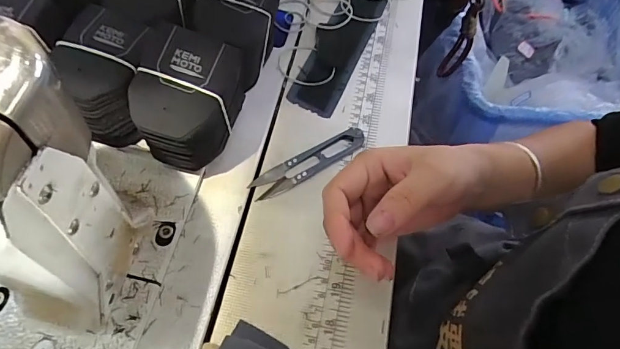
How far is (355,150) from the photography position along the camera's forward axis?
34.7 centimetres

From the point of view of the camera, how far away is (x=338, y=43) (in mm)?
410

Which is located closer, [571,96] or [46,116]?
[46,116]

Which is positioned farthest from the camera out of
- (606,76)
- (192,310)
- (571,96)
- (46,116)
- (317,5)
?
(606,76)

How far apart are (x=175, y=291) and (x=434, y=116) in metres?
0.535

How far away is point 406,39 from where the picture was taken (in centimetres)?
41.1

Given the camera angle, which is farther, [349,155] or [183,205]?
[349,155]

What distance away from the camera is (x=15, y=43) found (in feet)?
0.492

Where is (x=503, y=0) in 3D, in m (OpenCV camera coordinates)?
(0.428, -0.386, 0.922)

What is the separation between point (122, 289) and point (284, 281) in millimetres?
109

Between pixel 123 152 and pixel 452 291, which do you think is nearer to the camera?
pixel 123 152

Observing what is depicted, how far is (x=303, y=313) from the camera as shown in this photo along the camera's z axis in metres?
0.286

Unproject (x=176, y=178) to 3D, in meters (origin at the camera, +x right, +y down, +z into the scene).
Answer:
(-0.103, 0.003, 0.318)

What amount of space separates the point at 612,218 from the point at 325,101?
22.8 centimetres

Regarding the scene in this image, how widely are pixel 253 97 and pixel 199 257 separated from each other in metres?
0.154

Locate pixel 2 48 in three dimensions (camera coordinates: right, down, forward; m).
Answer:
(-0.111, -0.046, 0.147)

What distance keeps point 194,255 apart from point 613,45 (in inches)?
36.99

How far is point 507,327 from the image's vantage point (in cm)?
27.5

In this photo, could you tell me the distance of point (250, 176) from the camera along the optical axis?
33.5cm

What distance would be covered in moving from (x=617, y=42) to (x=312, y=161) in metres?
0.823

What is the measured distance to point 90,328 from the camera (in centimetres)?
25.7

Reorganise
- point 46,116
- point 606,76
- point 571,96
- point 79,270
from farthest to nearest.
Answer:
1. point 606,76
2. point 571,96
3. point 79,270
4. point 46,116

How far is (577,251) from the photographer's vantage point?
0.240 metres
